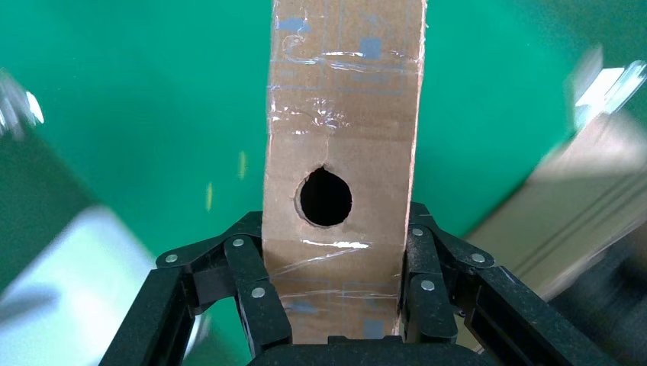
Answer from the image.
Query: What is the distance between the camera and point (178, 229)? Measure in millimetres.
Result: 478mm
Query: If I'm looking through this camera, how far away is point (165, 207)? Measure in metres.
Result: 0.48m
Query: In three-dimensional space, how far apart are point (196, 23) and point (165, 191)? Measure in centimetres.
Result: 24cm
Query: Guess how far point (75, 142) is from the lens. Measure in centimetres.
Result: 49cm
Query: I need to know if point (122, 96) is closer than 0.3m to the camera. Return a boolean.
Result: false
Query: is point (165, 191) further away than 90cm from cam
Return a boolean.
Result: false
